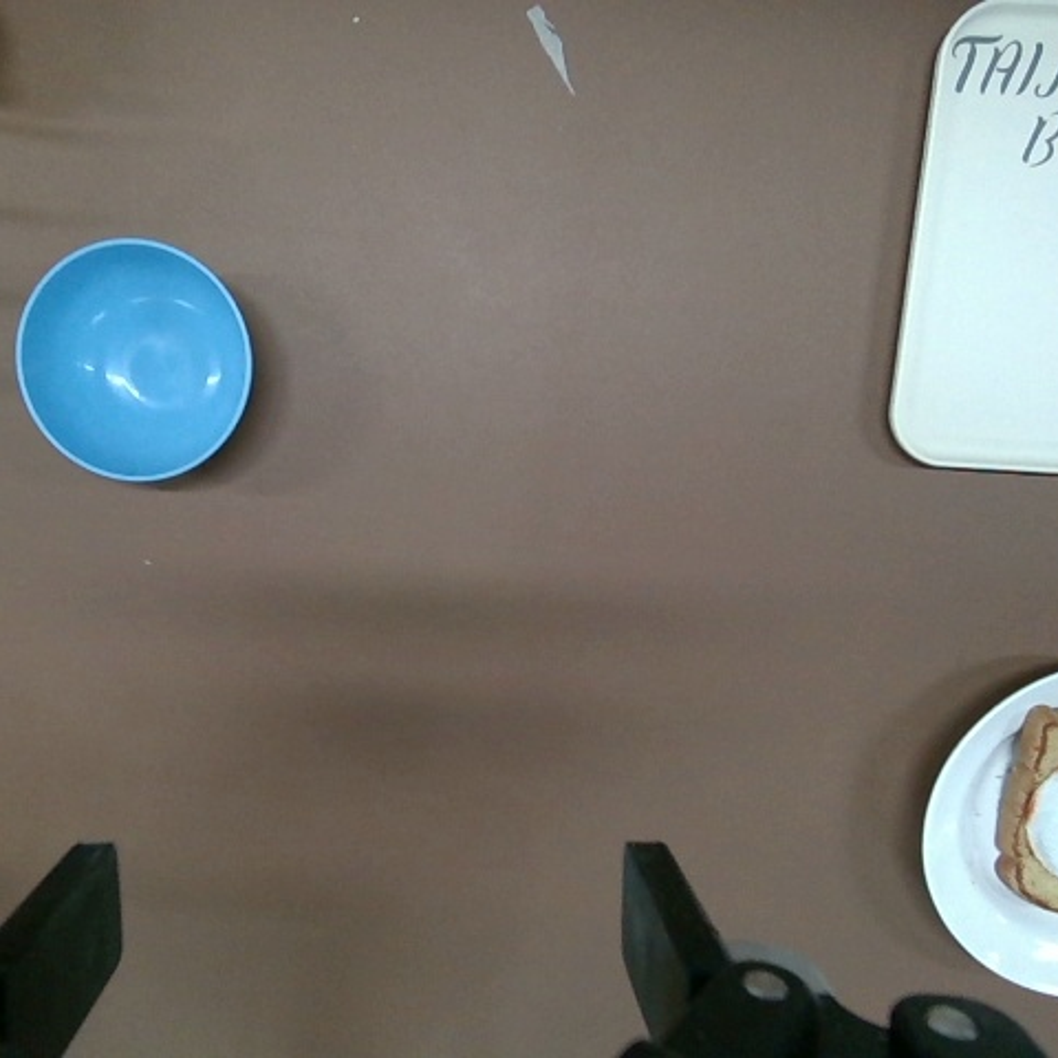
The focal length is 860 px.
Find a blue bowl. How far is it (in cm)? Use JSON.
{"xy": [135, 362], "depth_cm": 51.7}
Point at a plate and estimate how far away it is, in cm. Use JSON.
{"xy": [1050, 953], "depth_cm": 54.1}
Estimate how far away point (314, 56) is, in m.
0.500
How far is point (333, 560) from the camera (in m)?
0.541
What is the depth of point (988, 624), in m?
0.535
